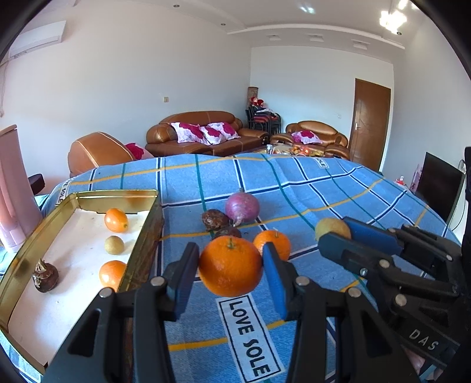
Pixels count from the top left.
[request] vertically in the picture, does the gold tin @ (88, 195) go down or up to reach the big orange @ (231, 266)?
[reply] down
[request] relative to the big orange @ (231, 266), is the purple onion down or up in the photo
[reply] up
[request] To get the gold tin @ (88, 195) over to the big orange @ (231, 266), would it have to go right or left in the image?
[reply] right
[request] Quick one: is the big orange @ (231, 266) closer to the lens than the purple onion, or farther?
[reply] closer
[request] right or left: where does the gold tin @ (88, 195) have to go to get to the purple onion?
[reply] right
